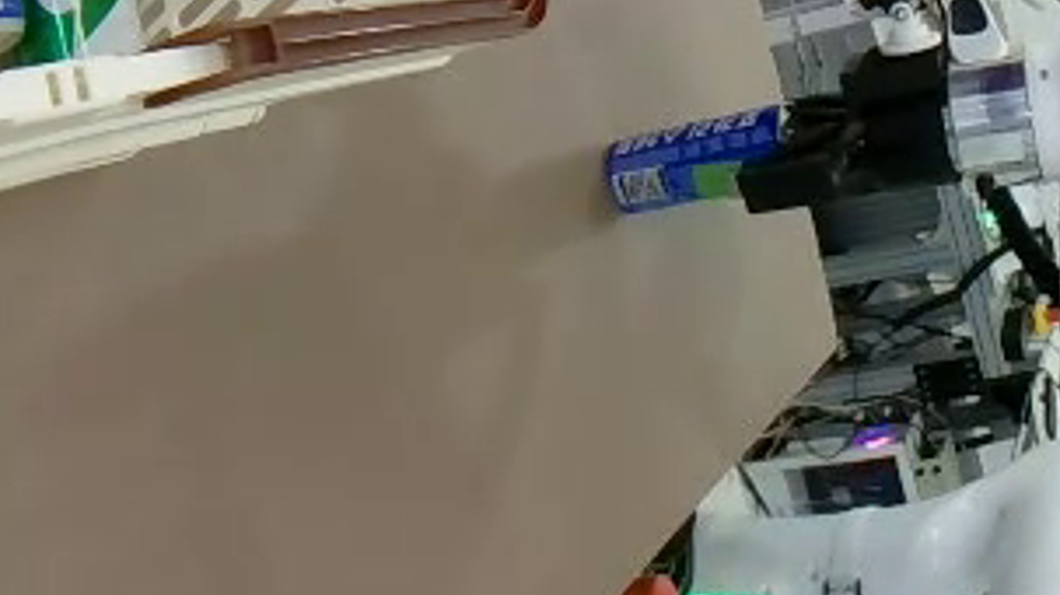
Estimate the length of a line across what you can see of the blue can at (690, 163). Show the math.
Physical span: about 11.8 cm
Edges: (610, 181), (778, 144)
Span in the image = sqrt((778 - 610)^2 + (181 - 144)^2) = 172 px
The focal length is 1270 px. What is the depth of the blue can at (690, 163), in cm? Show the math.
Distance = focal length * physical span / span in the image = 1270 * 11.8 / 172 = 87.1 cm
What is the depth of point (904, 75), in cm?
77.0
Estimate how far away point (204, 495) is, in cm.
49.2
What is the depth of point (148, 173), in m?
0.491
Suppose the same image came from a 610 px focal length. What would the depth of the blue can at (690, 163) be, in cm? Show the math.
Distance = focal length * physical span / span in the image = 610 * 11.8 / 172 = 41.8 cm
